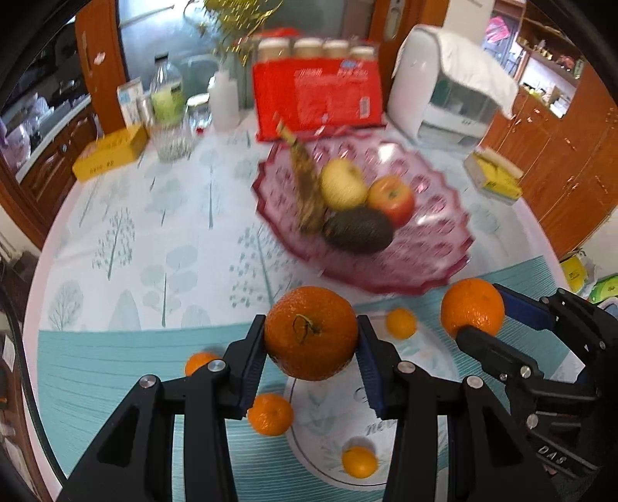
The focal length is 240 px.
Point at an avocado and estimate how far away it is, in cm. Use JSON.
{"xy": [359, 231], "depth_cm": 25.2}
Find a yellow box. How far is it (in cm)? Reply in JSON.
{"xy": [121, 147], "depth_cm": 33.1}
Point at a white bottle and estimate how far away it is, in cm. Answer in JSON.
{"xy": [224, 89], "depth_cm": 35.5}
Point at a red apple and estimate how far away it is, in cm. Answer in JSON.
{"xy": [389, 195], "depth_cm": 28.3}
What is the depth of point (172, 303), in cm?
24.0
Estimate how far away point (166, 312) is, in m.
0.23
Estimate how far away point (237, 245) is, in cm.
28.7
